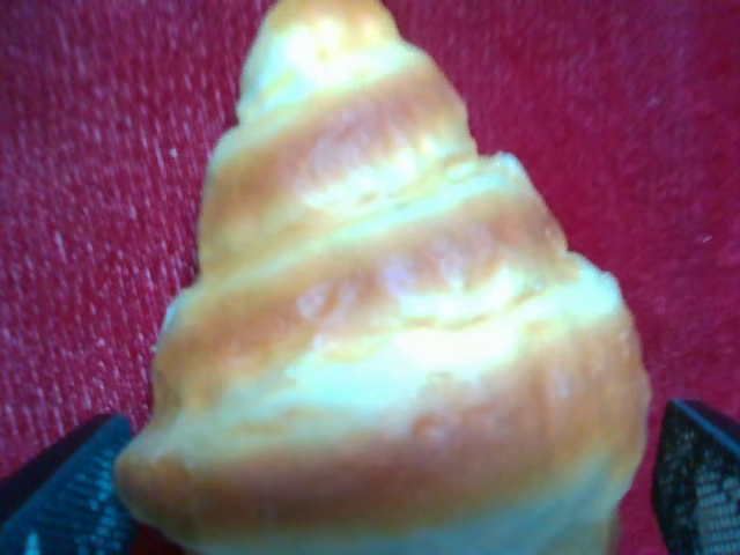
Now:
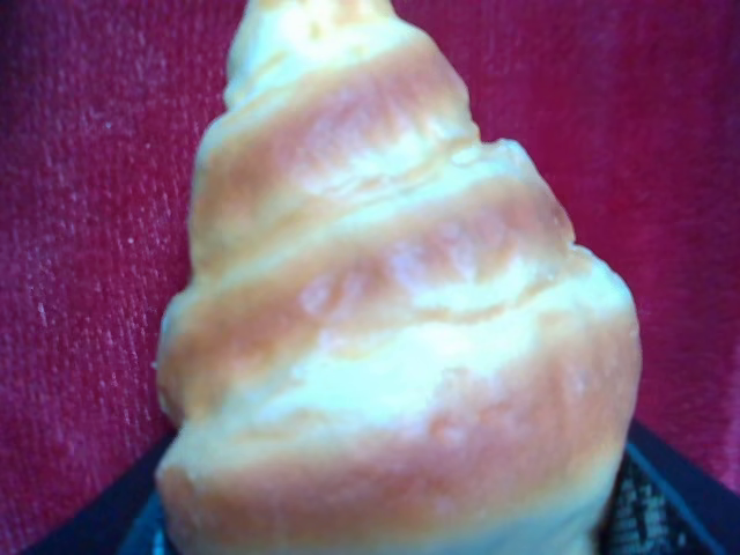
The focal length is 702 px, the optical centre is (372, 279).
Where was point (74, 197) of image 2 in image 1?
[99, 90]
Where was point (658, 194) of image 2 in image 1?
out of view
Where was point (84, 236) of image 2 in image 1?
[114, 144]
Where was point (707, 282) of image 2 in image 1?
out of view
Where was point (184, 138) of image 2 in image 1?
[243, 12]
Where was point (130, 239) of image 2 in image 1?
[172, 151]
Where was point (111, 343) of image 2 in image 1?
[150, 287]
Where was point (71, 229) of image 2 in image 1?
[95, 134]
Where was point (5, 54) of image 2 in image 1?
out of view
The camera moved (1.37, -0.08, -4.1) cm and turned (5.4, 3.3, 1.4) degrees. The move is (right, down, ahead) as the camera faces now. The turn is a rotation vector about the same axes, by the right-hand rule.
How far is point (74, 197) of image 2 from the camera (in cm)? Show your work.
In image 1: (99, 90)
Lens distortion: small
Without the rotation = (99, 90) rotated by (-5.4, -3.3, -1.4) degrees = (54, 163)
Disparity in y = 163 − 197 = -34 px
Pixels from centre = 163 − 279 = -116 px
Depth = (focal length × move down − pixels from centre × move ahead) / disparity = (702 × (-0.08) − (-116) × (-4.1)) / (-34) = (-56.16 − 475.6) / (-34) = -531.76 / (-34) = 15.6 cm
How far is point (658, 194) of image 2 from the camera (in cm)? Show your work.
In image 1: out of view, so can't triangulate
Depth by eye ≈ 20.1 cm
